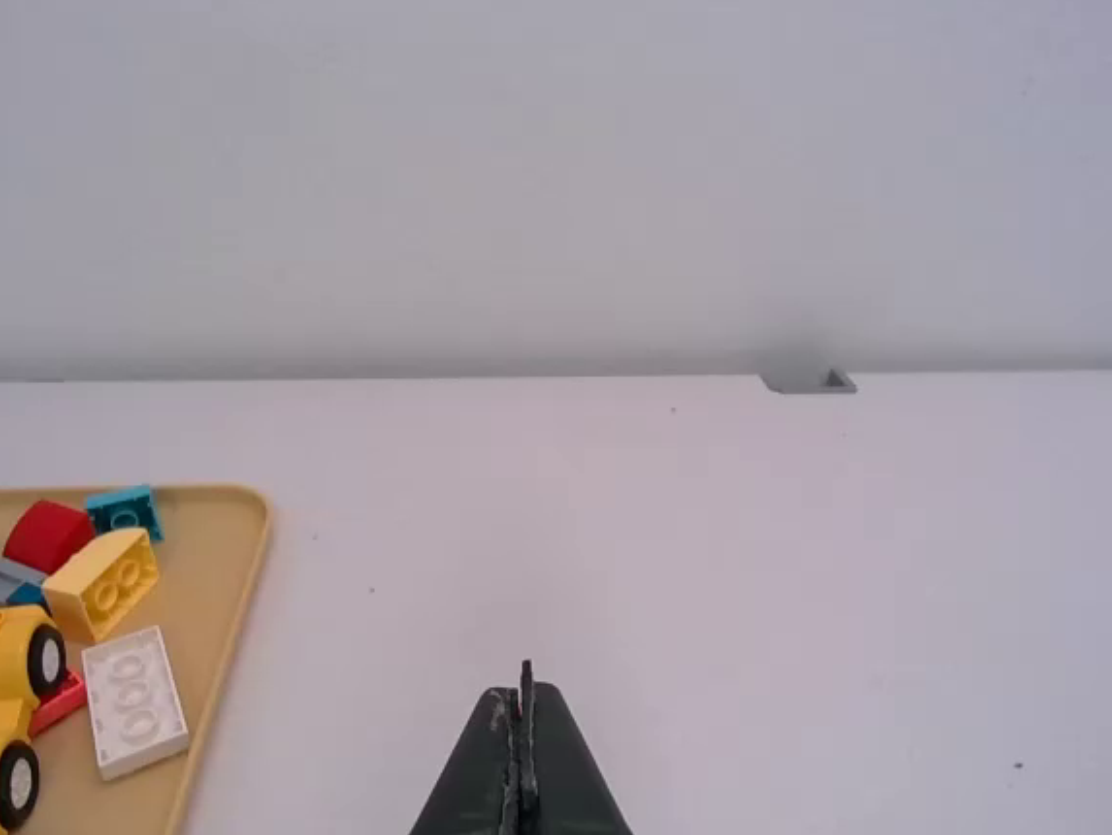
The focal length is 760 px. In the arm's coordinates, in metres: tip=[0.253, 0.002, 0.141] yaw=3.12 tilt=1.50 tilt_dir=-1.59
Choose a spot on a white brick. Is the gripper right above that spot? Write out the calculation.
White brick: pixel (134, 701)
Spot straight below the gripper: below the image
Error right in the image ~ -0.151 m
Error up in the image ~ 0.148 m
Image right, in the arm's axes = (cos(yaw), sin(yaw)) = (cos(3.12), sin(3.12)) = (-1.000, 0.022)
Image up, in the arm's axes = (-sin(yaw), cos(yaw)) = (-0.022, -1.000)
Move = error right * image right + error up * image up = -0.151 * (-1.000, 0.022) + 0.148 * (-0.022, -1.000) = (0.148, -0.151) m
New position = tip + move = (0.253, 0.002) + (0.148, -0.151) = (0.401, -0.149) m
Length of the move = sqrt(0.148**2 + (-0.151)**2) = 0.211 m
Lined up (within 0.02 m)? 0.211 >= 0.02, so no
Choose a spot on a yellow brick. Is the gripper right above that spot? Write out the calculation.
Yellow brick: pixel (105, 585)
Spot straight below the gripper: below the image
Error right in the image ~ -0.183 m
Error up in the image ~ 0.201 m
Image right, in the arm's axes = (cos(yaw), sin(yaw)) = (cos(3.12), sin(3.12)) = (-1.000, 0.022)
Image up, in the arm's axes = (-sin(yaw), cos(yaw)) = (-0.022, -1.000)
Move = error right * image right + error up * image up = -0.183 * (-1.000, 0.022) + 0.201 * (-0.022, -1.000) = (0.179, -0.205) m
New position = tip + move = (0.253, 0.002) + (0.179, -0.205) = (0.432, -0.203) m
Length of the move = sqrt(0.179**2 + (-0.205)**2) = 0.272 m
Lined up (within 0.02 m)? 0.272 >= 0.02, so no
